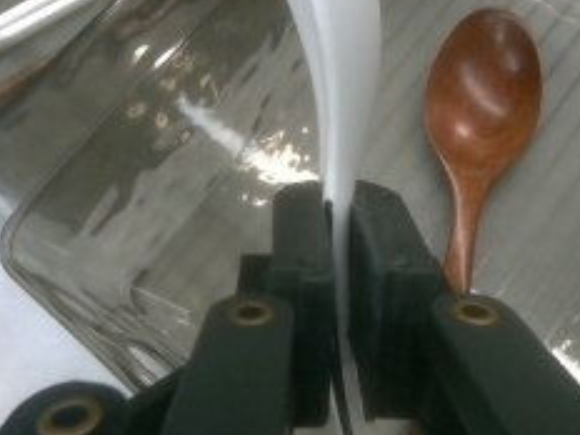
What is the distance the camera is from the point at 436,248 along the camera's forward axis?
0.200 meters

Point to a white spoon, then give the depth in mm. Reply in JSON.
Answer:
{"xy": [323, 26], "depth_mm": 83}

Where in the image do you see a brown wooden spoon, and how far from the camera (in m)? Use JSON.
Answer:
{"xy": [481, 101], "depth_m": 0.195}

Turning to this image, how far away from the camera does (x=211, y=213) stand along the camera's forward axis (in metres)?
0.217

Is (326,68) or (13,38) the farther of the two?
(13,38)

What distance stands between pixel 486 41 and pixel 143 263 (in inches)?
6.11

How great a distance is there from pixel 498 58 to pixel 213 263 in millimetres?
130

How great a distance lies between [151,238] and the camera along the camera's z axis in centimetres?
21.2

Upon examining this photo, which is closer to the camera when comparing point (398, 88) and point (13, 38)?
point (398, 88)

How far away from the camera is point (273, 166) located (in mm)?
219

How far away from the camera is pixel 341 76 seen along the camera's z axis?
0.083 metres

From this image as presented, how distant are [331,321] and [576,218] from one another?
15.6 centimetres

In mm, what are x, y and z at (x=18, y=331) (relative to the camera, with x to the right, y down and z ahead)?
(-107, 45, 215)

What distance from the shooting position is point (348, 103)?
83 millimetres

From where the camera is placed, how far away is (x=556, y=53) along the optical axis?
217 mm

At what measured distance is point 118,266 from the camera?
0.667ft

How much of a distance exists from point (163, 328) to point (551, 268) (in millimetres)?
142

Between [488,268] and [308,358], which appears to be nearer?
[308,358]

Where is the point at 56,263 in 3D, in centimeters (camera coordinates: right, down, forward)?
(-6.8, 1.3, 15.7)
